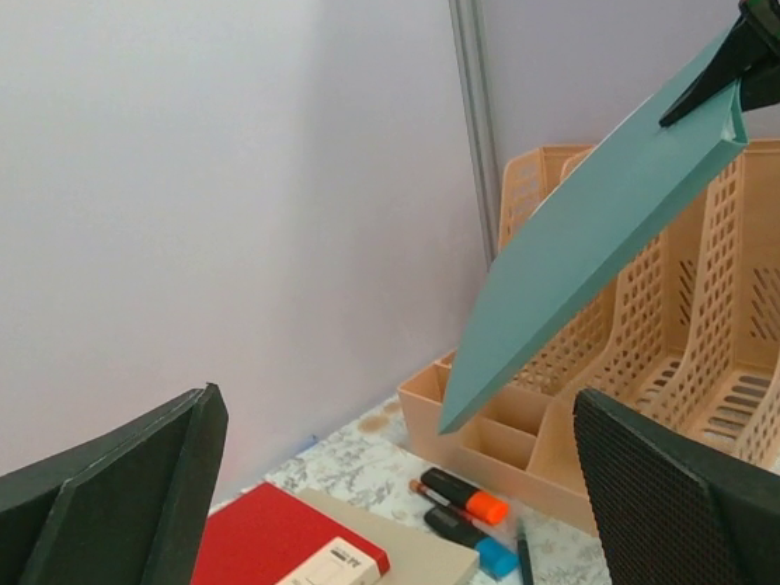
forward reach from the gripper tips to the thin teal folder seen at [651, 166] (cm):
21.5
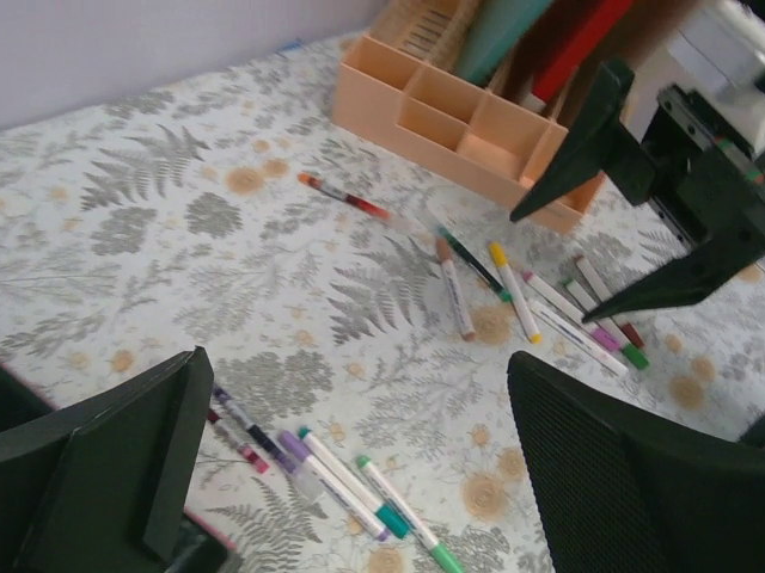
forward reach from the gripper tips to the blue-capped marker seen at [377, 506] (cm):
5.6
